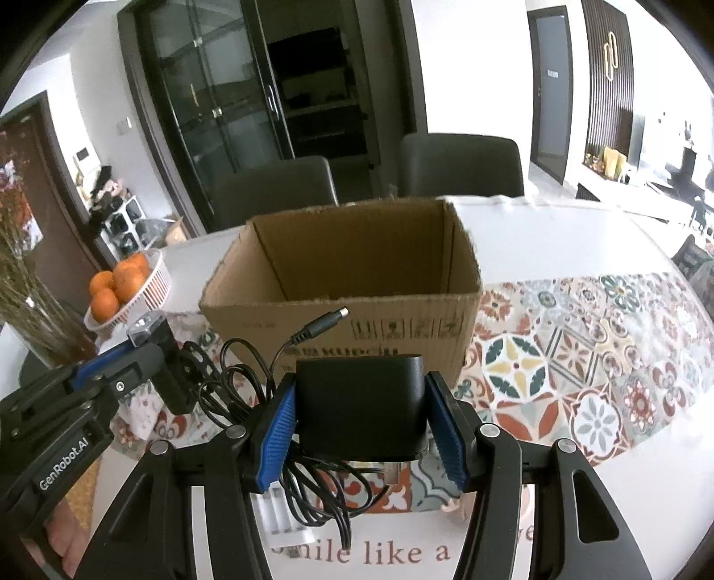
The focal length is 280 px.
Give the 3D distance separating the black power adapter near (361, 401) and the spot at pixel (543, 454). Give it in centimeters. around 6.9 centimeters
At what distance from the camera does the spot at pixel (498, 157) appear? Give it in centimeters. around 63.7 centimeters
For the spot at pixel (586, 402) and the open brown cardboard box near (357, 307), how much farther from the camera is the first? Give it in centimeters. around 3.5 centimeters
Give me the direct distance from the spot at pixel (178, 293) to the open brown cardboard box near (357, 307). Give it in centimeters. around 49.1 centimeters
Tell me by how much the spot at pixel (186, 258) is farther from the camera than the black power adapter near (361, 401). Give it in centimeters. around 49.2 centimeters
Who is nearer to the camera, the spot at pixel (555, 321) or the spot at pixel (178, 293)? the spot at pixel (555, 321)
